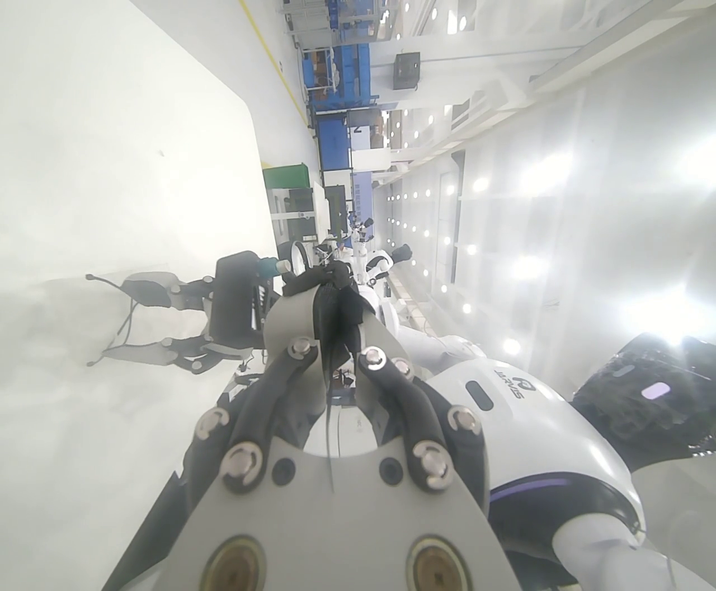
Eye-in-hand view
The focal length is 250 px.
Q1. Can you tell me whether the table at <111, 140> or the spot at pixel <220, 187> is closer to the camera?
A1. table at <111, 140>

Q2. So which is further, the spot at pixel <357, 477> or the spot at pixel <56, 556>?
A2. spot at pixel <56, 556>

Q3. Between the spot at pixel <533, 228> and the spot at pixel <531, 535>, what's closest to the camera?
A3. spot at pixel <531, 535>

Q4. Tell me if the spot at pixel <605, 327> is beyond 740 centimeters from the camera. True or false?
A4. False.

